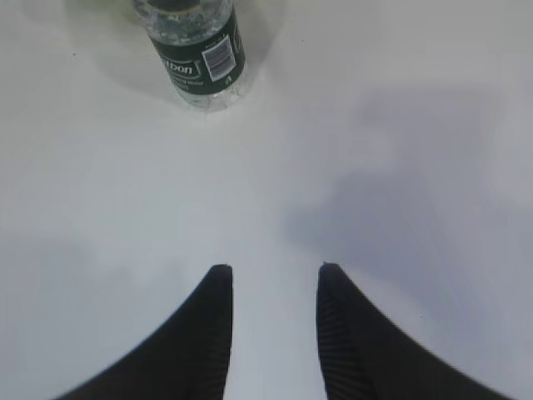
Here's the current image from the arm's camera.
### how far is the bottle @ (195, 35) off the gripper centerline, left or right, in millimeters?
left 46

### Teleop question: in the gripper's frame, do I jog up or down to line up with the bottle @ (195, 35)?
up

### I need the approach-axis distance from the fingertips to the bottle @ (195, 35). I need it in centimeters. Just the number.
15.9

